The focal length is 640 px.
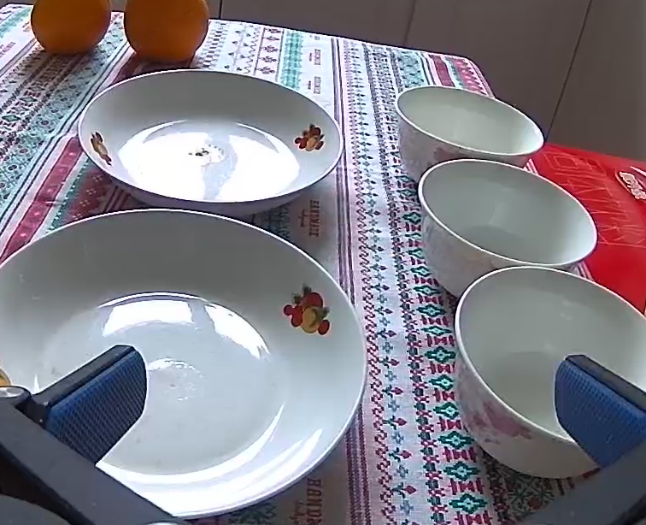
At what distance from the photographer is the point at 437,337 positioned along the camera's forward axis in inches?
13.33

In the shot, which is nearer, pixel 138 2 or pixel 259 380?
pixel 259 380

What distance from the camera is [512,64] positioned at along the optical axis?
4.151 ft

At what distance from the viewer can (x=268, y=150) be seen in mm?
459

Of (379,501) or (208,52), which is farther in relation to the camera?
(208,52)

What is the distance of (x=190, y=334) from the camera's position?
0.313 meters

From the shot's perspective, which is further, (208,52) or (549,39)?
(549,39)

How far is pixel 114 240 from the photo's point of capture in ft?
1.065

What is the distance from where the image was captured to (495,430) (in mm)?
250

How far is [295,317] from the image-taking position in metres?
0.317

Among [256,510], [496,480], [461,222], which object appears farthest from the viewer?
[461,222]

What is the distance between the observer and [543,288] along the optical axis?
1.015 ft

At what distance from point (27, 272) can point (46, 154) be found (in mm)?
156

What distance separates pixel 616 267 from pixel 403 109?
198 millimetres

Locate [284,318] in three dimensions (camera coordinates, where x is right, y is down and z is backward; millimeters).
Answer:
(-19, 28, -319)

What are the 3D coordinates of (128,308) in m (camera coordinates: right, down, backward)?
(-0.100, 0.025, -0.319)

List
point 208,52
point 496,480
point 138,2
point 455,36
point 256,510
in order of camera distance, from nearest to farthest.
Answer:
point 256,510, point 496,480, point 138,2, point 208,52, point 455,36

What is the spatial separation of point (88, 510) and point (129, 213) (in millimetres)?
284

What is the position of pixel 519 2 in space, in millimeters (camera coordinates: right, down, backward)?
(398, -525, -1173)

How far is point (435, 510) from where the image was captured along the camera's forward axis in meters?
0.255

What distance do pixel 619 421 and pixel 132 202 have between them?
344mm

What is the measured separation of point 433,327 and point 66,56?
1.423ft

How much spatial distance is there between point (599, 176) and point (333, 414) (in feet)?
1.314
